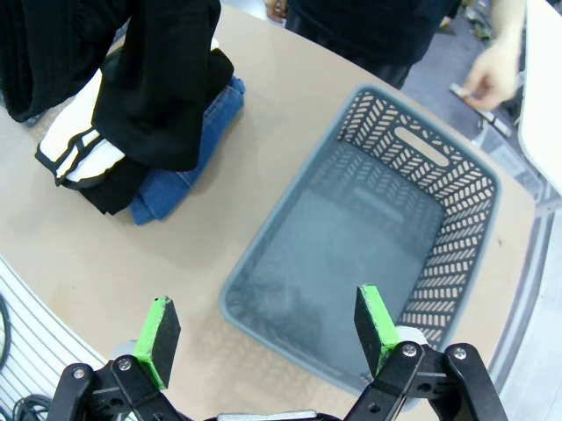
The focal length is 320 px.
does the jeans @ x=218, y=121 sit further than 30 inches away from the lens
no
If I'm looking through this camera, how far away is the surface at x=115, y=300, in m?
about 0.37 metres
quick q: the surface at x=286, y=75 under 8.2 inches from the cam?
no
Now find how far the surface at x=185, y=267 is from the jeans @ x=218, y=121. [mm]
about 190 millimetres
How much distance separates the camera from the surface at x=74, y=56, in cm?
about 16 centimetres
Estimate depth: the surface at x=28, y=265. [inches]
about 14 inches
